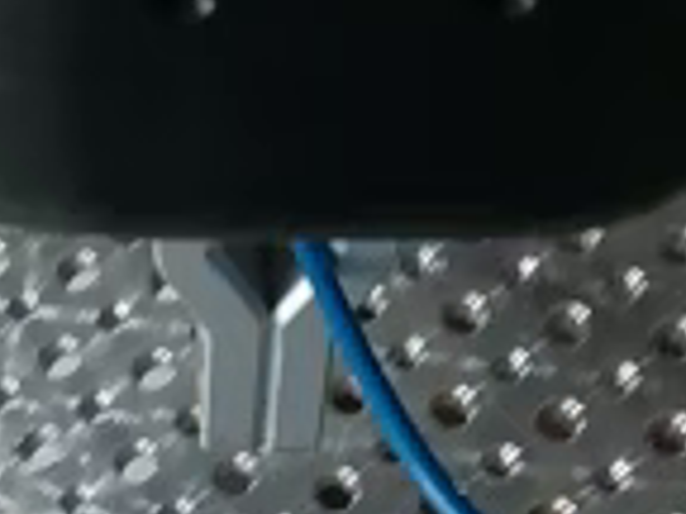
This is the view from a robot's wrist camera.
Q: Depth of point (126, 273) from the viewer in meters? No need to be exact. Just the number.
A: 0.30
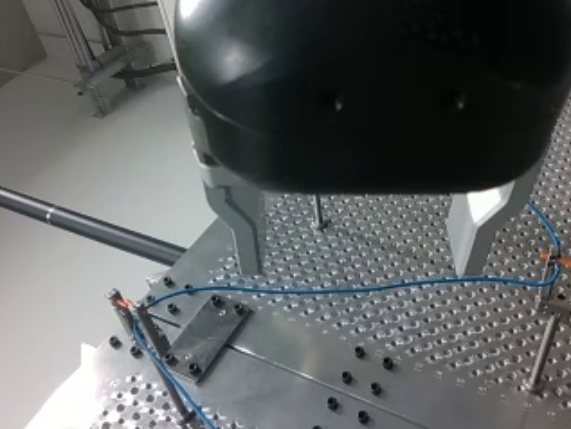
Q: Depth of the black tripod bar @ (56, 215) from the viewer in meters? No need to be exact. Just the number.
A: 0.81
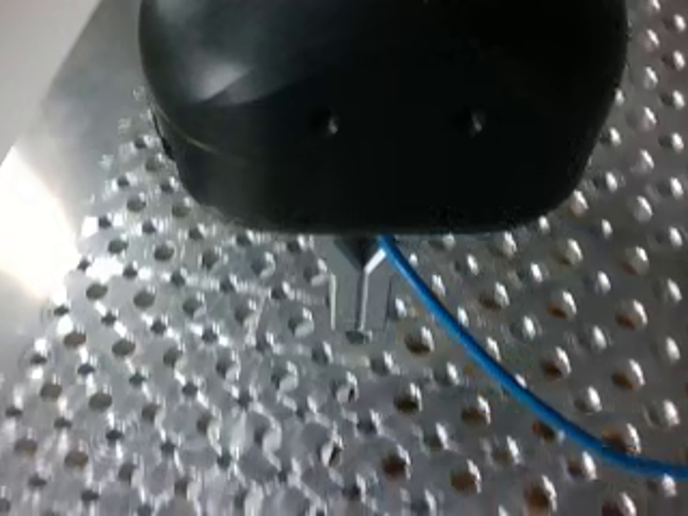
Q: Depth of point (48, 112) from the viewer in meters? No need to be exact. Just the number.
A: 0.29
